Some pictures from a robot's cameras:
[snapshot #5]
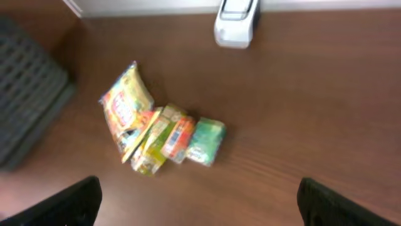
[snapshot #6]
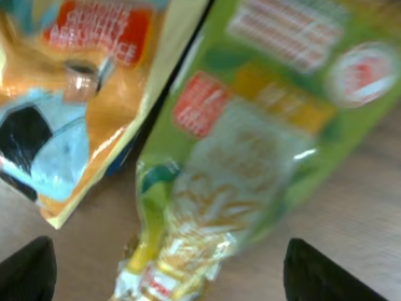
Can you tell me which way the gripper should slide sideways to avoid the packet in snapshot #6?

Right.

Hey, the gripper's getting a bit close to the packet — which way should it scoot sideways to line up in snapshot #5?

Left.

